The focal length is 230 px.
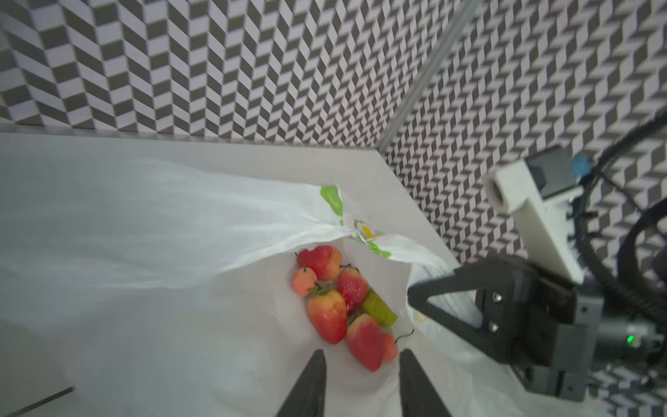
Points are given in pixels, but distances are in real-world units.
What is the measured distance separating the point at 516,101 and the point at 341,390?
66.9cm

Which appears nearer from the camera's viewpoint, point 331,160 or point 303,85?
point 303,85

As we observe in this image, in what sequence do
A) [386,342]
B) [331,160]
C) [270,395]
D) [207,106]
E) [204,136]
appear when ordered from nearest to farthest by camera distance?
[270,395] → [386,342] → [207,106] → [204,136] → [331,160]

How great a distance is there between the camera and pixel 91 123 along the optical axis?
36.6 cm

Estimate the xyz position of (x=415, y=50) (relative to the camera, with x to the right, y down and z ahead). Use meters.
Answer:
(0.155, -0.408, 0.586)

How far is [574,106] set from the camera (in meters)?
0.482

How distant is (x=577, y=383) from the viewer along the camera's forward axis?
0.138 metres

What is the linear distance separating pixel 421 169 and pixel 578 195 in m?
0.615

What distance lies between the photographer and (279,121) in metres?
0.539

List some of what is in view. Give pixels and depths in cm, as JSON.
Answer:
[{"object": "yellow-green pear", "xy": [379, 308], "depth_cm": 39.8}, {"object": "cherry", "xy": [304, 281], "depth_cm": 37.7}]

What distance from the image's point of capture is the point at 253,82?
0.444m

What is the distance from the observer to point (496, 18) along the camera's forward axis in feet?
1.768

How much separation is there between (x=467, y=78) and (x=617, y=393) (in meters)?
0.787

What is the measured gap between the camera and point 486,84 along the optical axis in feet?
1.907

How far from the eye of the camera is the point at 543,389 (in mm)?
144

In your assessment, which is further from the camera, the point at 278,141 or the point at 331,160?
the point at 331,160

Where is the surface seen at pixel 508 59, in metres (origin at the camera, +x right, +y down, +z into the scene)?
(0.359, -0.357, 0.540)

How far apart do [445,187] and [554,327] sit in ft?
1.999
